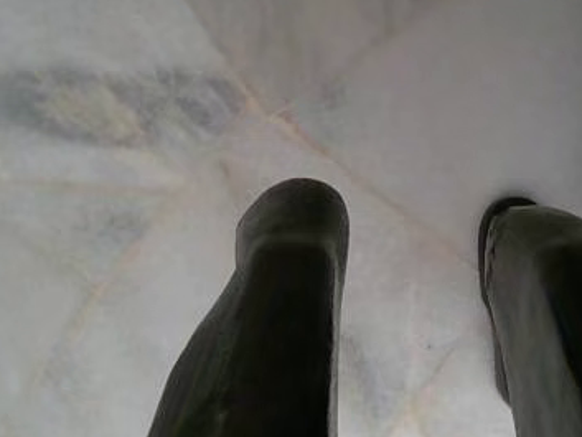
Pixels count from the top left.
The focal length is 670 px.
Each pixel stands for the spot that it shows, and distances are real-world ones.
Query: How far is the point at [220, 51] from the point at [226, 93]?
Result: 4.1 cm
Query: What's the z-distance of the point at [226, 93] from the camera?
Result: 65.6 cm
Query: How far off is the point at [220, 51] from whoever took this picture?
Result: 65.5 cm
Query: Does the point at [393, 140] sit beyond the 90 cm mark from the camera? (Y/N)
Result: N
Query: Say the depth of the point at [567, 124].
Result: 59.9 cm
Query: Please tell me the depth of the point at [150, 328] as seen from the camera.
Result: 68.4 cm
